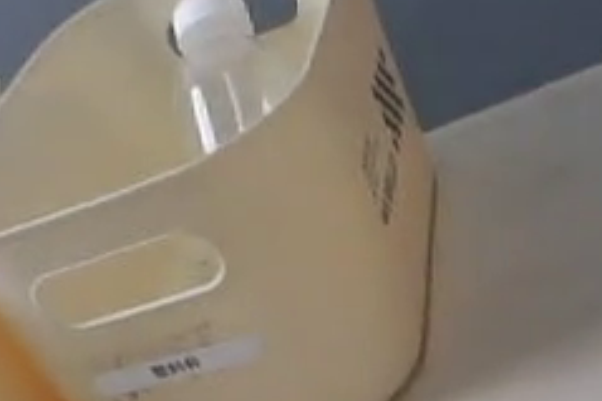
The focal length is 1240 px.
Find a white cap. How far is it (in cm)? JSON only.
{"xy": [210, 16], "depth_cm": 63.8}
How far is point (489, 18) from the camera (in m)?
0.979
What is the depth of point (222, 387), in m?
0.499
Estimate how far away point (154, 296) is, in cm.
49.2
